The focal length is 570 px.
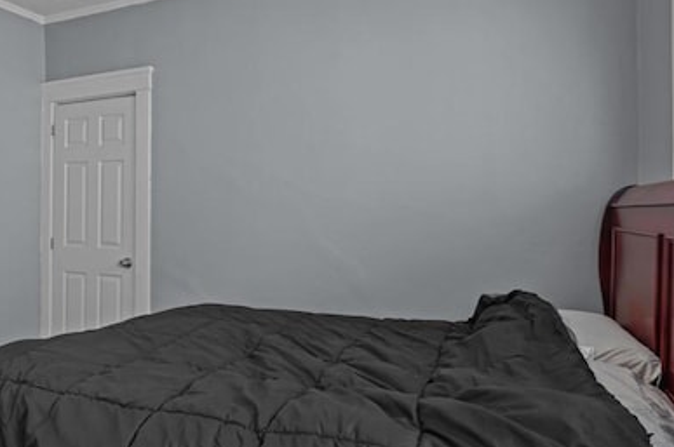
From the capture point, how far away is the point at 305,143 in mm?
3062

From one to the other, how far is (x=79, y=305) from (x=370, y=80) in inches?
91.8

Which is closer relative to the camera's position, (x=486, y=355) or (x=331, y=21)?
(x=486, y=355)

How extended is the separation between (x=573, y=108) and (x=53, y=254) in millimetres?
3162

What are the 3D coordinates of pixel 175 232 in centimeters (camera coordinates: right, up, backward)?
(-97, -5, -334)

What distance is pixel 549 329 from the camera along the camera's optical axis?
175 centimetres

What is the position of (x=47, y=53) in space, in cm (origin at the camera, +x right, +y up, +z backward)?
(-196, 116, -363)

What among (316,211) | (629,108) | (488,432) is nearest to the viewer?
(488,432)

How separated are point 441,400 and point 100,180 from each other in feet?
9.66

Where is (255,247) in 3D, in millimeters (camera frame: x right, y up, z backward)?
(-466, -134, -3184)

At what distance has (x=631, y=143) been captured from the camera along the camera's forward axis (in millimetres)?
2583

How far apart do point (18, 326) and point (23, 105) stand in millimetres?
1441

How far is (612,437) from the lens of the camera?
1.09 m

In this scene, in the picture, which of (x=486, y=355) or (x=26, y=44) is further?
(x=26, y=44)

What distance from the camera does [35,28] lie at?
11.7 ft

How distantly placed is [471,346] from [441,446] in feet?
2.14

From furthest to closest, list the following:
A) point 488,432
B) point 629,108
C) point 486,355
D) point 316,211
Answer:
point 316,211 > point 629,108 > point 486,355 > point 488,432

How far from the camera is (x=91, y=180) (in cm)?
354

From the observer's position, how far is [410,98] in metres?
2.88

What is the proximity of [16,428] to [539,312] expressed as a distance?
1.50 metres

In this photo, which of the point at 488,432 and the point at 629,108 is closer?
the point at 488,432

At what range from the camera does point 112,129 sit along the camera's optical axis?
350 centimetres

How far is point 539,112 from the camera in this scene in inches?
106
